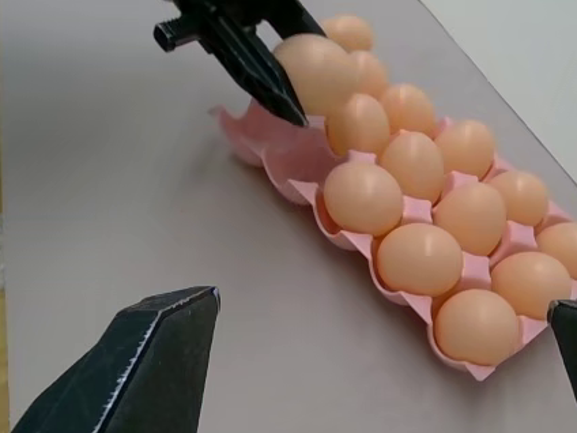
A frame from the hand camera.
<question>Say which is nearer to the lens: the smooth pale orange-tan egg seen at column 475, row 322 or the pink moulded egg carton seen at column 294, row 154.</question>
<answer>the smooth pale orange-tan egg</answer>
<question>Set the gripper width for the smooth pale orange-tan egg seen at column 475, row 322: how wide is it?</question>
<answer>1.6 inches</answer>
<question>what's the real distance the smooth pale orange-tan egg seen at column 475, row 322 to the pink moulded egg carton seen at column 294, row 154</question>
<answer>6.0 inches</answer>
